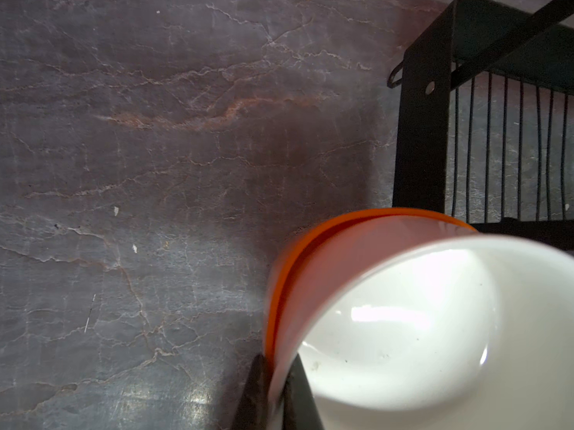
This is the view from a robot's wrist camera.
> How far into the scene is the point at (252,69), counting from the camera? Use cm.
Its depth is about 21.7 centimetres.
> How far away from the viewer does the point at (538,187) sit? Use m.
0.264 metres from the camera.
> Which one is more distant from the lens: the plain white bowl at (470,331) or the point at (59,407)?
I think the point at (59,407).
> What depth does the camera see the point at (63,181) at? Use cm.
Roughly 17.8 centimetres.
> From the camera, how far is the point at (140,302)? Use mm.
The point at (140,302) sits about 184 millimetres away.
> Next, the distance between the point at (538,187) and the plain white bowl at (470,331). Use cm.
Around 23.8 centimetres, point to point.
